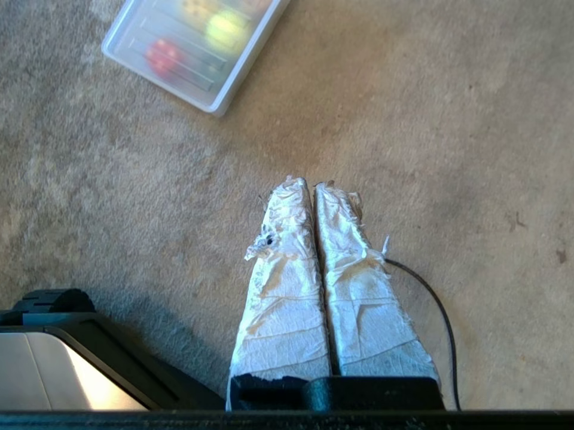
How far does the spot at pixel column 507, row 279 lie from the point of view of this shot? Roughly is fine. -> 569 millimetres
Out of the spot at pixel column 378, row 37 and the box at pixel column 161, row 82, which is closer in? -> the box at pixel column 161, row 82
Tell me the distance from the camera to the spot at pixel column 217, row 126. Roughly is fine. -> 577 millimetres
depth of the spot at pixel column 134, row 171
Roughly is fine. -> 576 millimetres
